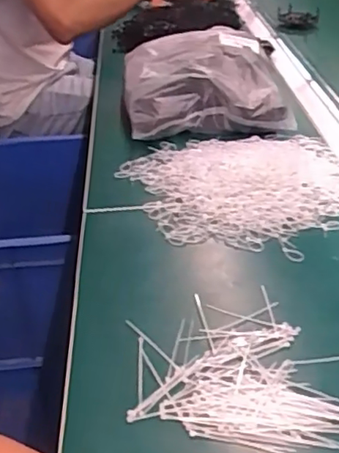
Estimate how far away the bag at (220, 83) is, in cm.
92.3
